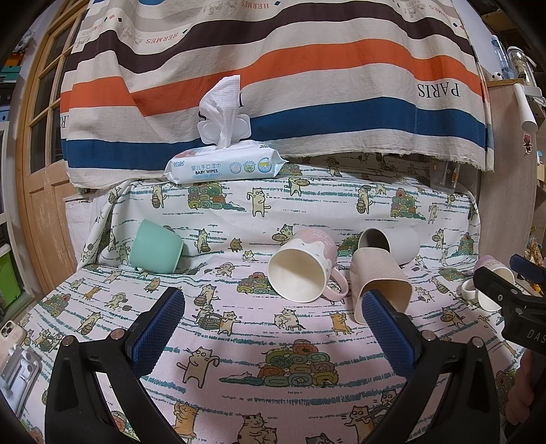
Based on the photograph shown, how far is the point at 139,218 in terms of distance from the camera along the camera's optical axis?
0.371m

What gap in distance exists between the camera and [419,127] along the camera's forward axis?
0.350 meters

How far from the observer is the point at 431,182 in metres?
0.399

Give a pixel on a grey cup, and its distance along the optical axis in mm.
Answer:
(392, 244), 303 mm

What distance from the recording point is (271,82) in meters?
0.350

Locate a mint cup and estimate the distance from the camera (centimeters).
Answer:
[155,246], 32.0 centimeters

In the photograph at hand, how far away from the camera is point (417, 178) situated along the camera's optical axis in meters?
0.462

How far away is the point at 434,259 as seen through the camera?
398 millimetres

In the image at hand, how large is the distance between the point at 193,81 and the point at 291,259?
380 mm

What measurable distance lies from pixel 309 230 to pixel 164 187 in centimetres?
27.7

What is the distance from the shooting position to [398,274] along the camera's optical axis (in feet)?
0.685

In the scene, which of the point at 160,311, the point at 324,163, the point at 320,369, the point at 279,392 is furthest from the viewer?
the point at 324,163

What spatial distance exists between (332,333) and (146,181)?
424 mm

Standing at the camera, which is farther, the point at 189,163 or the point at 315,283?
the point at 189,163

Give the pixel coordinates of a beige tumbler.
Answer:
(379, 285)

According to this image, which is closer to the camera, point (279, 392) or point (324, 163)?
point (279, 392)

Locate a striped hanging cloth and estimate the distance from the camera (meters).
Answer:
(273,68), 0.334 meters

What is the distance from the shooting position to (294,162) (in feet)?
1.591

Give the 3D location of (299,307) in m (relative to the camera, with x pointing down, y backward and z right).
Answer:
(0.106, -0.263, 0.036)

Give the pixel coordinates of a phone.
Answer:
[12, 333]

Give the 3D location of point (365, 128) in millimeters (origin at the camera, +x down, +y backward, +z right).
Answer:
(-191, -341, 180)

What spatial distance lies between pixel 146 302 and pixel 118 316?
0.051 m
